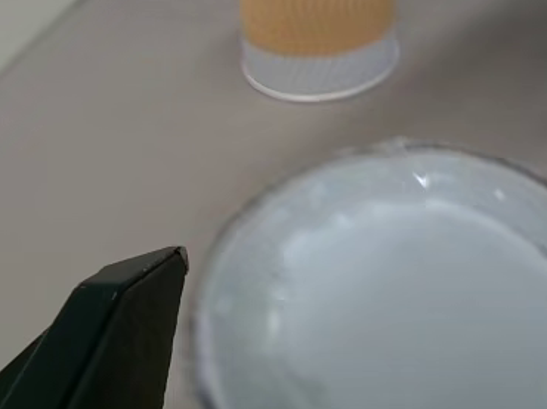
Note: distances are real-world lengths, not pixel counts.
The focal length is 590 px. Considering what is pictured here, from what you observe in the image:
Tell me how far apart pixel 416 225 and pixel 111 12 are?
30.6 centimetres

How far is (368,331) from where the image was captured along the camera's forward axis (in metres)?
0.07

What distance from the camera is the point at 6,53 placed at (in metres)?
0.32

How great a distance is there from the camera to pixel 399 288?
7.3 centimetres

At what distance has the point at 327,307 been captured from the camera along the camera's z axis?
0.07 meters

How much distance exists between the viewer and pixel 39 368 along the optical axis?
66mm

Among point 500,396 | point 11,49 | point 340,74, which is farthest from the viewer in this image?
point 11,49

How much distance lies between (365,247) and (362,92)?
0.598 feet

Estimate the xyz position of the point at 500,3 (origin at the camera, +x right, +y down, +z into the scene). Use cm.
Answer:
(11.2, -10.0, 28.2)

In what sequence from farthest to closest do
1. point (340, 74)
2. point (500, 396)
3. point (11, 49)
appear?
point (11, 49) → point (340, 74) → point (500, 396)

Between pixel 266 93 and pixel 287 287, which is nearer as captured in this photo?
pixel 287 287

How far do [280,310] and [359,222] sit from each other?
0.02 meters

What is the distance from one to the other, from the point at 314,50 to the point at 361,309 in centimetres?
17.4

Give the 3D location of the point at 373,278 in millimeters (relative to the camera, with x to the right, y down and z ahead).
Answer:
(13, 10, 74)

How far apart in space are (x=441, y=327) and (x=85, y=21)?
0.32 meters

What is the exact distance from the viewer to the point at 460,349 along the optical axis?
0.225ft

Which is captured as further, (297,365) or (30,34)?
(30,34)

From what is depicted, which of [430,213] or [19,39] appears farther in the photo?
[19,39]

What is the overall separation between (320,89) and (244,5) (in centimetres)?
4.4

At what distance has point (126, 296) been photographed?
78 millimetres

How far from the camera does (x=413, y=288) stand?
0.238 feet

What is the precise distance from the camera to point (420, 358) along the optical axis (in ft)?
0.23

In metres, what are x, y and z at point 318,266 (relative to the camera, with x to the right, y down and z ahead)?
(0.006, 0.008, 0.075)
